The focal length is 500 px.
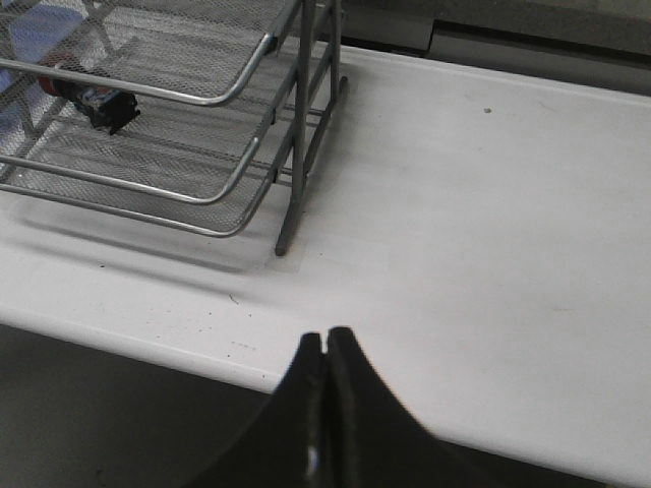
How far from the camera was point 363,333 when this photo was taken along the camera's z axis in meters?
0.40

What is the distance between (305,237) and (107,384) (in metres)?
0.86

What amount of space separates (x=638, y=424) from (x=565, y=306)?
101 millimetres

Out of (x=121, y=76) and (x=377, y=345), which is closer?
(x=121, y=76)

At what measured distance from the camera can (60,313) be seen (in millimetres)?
399

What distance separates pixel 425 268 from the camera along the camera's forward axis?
1.455 feet

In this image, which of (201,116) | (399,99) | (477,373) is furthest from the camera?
(399,99)

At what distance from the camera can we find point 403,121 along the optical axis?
0.58 m

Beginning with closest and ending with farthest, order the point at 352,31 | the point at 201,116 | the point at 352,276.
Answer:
the point at 352,276 < the point at 201,116 < the point at 352,31

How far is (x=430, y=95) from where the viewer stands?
61.0 centimetres

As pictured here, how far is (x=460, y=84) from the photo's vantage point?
2.053 ft

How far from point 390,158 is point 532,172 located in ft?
0.49

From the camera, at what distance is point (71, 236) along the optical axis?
44.9 centimetres

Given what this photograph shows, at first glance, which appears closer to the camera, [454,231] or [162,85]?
[162,85]

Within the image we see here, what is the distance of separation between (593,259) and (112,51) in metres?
0.44

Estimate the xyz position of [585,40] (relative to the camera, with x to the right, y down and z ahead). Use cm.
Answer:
(30.4, -22.2, 58.3)

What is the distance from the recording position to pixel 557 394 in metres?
0.37

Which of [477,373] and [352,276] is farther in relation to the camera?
[352,276]

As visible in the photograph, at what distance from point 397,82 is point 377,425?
0.60m

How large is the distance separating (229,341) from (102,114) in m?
0.20

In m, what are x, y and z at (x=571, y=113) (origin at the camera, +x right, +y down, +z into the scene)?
(0.294, -0.141, 0.598)

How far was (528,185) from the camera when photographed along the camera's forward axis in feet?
1.70

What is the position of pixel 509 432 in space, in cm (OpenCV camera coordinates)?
(13.1, 14.1, 35.5)
